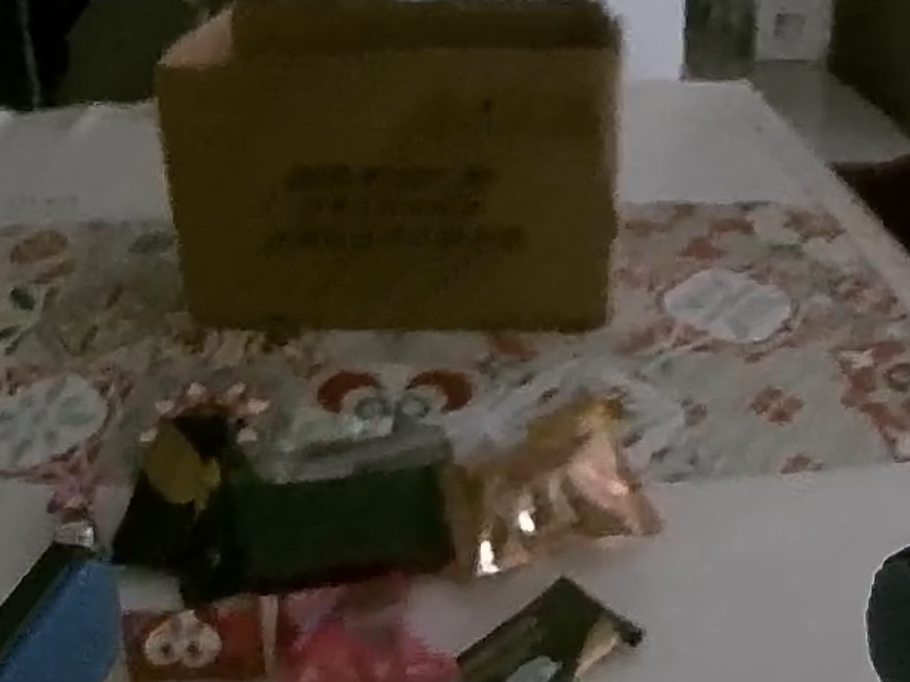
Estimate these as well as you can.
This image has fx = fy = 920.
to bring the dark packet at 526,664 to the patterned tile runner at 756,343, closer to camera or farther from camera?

farther

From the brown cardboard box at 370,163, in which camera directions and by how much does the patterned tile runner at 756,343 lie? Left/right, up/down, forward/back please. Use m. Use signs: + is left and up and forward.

[-0.199, -0.090, 0.032]

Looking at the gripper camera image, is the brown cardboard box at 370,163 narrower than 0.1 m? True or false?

False

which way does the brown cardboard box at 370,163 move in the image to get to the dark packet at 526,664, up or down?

down

